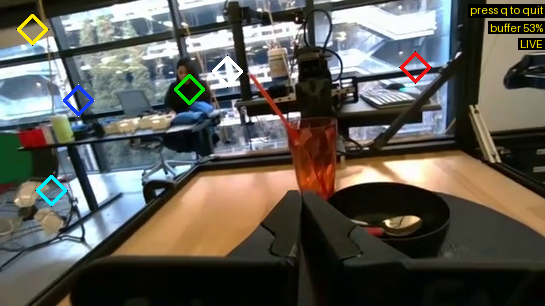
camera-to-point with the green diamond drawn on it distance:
2.74 meters
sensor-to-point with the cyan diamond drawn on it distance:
2.38 meters
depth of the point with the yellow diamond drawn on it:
3.32 meters
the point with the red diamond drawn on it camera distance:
3.04 meters
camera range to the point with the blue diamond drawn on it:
3.63 meters
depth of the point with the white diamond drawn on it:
3.35 meters
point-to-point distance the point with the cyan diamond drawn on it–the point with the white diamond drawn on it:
2.14 meters
